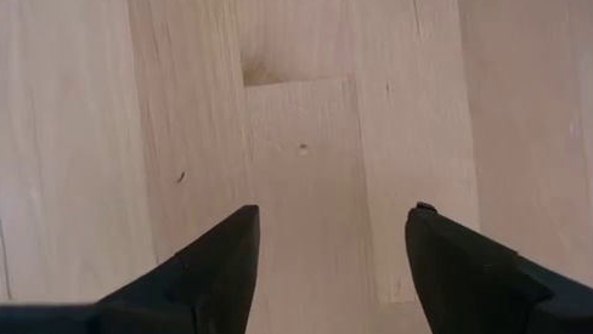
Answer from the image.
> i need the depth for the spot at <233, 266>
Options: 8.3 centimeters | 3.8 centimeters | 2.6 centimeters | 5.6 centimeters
8.3 centimeters
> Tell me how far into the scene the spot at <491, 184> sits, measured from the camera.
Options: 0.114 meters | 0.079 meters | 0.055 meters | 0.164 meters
0.164 meters
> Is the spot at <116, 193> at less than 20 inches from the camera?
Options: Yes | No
Yes
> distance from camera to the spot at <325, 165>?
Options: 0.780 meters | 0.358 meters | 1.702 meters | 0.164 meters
0.164 meters
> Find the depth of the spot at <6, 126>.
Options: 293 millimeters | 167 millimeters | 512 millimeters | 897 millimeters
167 millimeters
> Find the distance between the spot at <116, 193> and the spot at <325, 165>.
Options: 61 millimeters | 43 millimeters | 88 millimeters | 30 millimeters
88 millimeters
